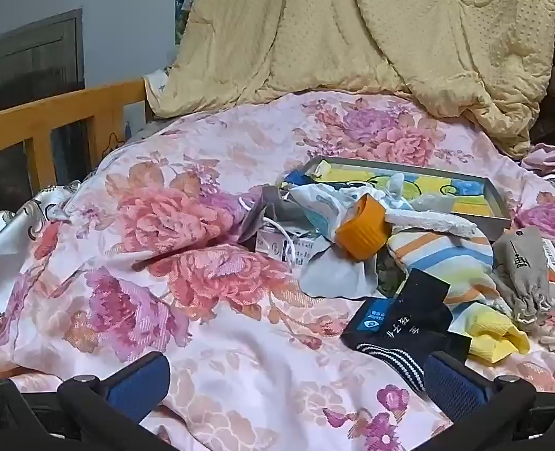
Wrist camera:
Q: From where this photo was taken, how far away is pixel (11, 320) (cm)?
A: Approximately 26.3cm
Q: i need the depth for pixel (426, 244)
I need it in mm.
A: Approximately 362mm
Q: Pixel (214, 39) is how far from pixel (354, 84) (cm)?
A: Approximately 52.7cm
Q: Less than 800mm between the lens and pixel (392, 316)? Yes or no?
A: Yes
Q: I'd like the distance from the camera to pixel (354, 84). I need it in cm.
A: Approximately 97.6cm
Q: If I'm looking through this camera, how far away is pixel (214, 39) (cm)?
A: Approximately 119.9cm
